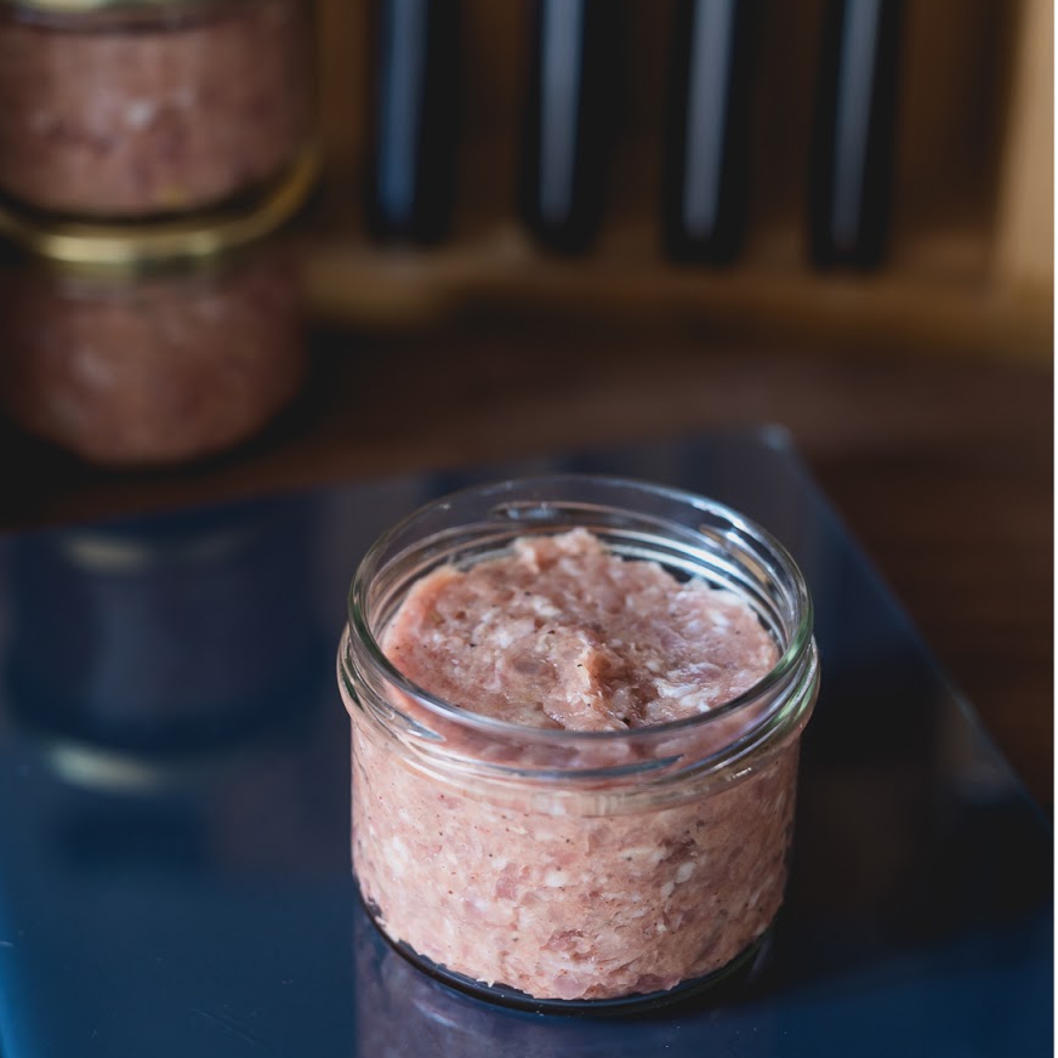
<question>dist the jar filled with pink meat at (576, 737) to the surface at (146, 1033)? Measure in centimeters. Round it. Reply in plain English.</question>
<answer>~10 cm</answer>
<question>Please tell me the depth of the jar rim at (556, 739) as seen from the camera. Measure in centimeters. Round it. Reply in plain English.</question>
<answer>Maybe 51 cm.</answer>
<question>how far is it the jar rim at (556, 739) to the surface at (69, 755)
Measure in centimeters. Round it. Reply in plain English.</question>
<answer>approx 13 cm</answer>
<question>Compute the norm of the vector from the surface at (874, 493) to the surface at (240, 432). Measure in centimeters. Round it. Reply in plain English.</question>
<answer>About 14 cm, straight-line.</answer>
